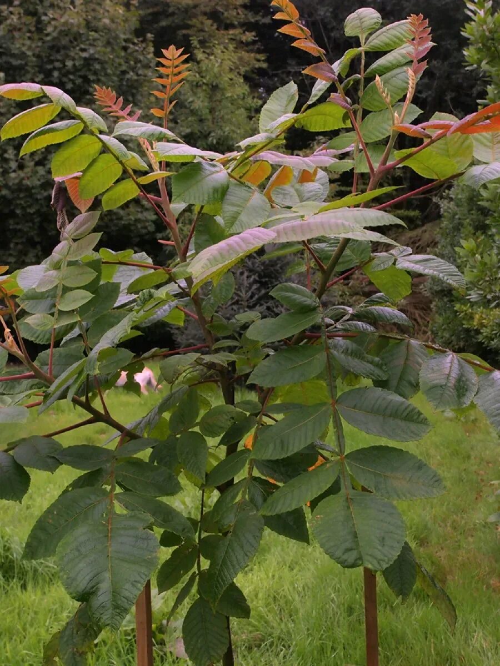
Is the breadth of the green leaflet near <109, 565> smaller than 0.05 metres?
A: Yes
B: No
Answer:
B
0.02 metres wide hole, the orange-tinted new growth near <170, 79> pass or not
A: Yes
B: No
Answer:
B
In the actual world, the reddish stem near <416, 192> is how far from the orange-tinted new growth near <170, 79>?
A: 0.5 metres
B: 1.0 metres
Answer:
A
